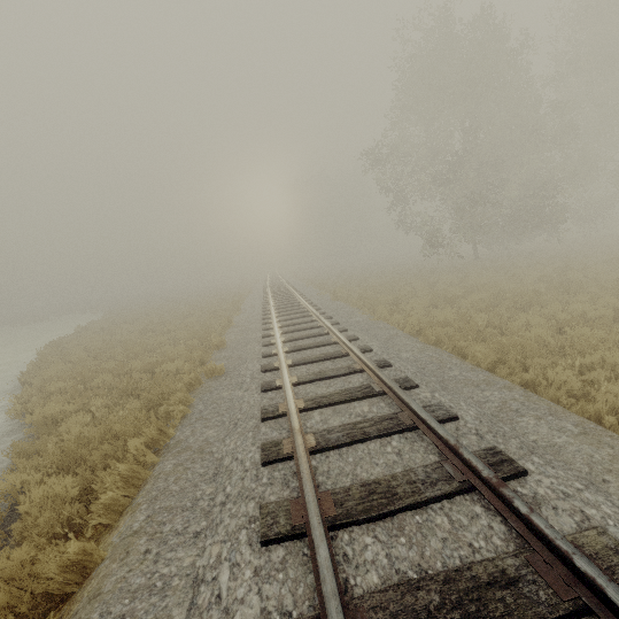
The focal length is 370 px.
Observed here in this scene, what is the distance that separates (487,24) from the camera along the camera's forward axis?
21591 mm

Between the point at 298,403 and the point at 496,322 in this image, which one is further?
the point at 496,322

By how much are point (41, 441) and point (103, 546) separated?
4.04m

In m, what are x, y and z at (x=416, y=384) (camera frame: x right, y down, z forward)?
(1.72, 1.19, 5.80)

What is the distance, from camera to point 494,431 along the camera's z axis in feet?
13.9

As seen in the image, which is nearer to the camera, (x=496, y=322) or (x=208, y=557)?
(x=208, y=557)

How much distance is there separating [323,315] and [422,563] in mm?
11470

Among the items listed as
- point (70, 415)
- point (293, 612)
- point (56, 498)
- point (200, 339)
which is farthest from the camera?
point (200, 339)

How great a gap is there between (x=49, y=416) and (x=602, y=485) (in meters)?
9.53

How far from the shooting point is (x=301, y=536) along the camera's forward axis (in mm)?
3130

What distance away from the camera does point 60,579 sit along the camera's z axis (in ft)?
11.7

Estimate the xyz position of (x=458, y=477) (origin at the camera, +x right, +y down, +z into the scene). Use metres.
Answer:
(1.42, 1.58, 3.43)

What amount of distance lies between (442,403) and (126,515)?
418cm

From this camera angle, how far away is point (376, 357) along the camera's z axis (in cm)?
771

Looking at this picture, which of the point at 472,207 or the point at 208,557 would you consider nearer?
the point at 208,557

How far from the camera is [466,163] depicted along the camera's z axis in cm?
2704

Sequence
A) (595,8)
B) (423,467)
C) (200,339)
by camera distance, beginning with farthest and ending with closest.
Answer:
1. (595,8)
2. (200,339)
3. (423,467)

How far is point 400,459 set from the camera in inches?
156

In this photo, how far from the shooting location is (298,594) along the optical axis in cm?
263

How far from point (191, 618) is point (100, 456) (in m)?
3.84

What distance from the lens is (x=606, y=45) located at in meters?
23.2

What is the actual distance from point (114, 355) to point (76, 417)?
732 cm
